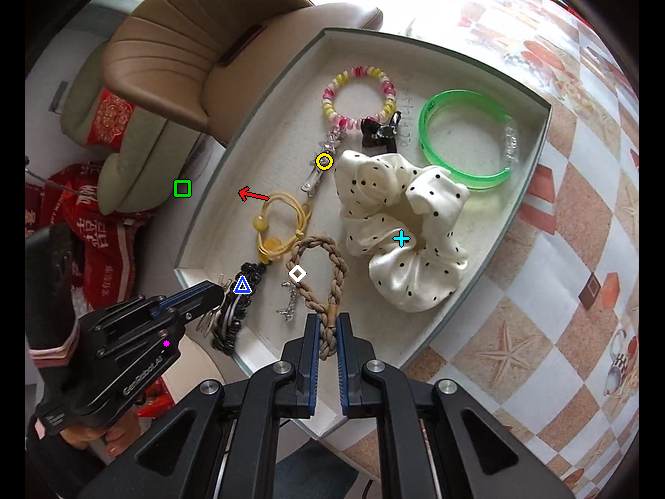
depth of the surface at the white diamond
Depth: 13.3 cm.
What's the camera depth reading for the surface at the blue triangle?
Estimated at 18.0 cm.
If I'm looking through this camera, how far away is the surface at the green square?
Roughly 115.0 cm from the viewpoint.
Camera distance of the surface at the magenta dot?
Its depth is about 10.8 cm.
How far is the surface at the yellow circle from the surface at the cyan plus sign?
Somewhere around 8.6 cm.
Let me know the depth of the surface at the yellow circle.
The depth is 16.6 cm.
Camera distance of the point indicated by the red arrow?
20.7 cm or so.
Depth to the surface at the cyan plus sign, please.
12.5 cm.
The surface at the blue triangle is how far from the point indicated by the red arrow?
8.9 cm or so.
